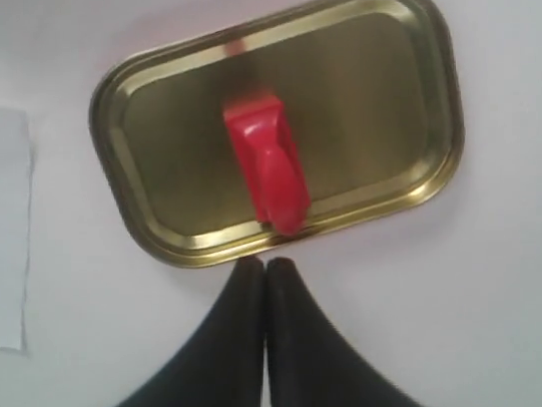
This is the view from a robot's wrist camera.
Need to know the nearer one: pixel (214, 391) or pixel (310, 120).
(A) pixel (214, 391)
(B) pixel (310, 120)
A
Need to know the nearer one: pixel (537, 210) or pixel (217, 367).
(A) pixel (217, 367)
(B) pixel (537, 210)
A
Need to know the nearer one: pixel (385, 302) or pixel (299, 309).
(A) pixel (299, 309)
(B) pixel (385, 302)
A
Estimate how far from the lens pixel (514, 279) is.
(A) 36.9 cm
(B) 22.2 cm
B
